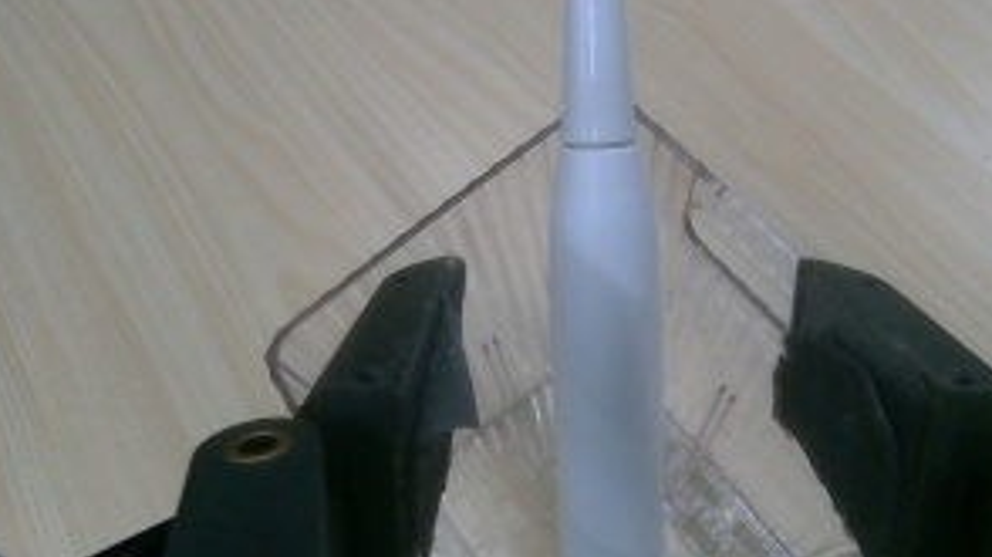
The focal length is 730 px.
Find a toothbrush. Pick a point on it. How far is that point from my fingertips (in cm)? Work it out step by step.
Where the fingertips would meet: pixel (616, 319), depth ≈ 11.2 cm
Toothbrush: pixel (602, 214), depth ≈ 14.2 cm
Forward = object depth - fingertip depth = 14.2 - 11.2 = 3.0 cm
Right of the fingertips ≈ 0.0 cm
Down from the fingertips ≈ -1.8 cm
Straight-line distance = sqrt(forward^2 + right^2 + down^2) = sqrt(3.0^2 + 0.0^2 + (-1.8)^2) = 3.5 cm
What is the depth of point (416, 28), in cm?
32.9
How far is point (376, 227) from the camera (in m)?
0.280
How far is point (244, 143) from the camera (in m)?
0.303
